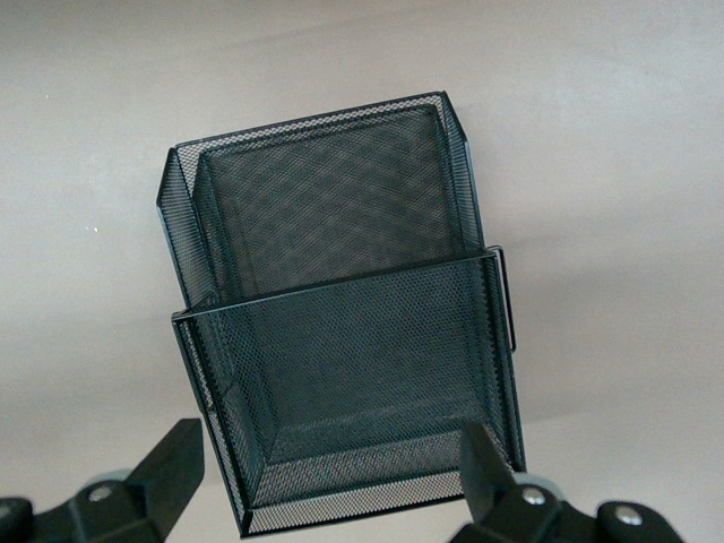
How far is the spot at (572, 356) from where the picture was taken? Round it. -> 50 cm.
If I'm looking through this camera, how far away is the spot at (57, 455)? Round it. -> 51 cm.
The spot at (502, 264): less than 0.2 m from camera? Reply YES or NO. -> NO.
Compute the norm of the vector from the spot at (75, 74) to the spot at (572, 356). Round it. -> 61 cm.
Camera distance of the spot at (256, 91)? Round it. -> 44 cm.
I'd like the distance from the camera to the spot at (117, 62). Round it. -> 43 cm.
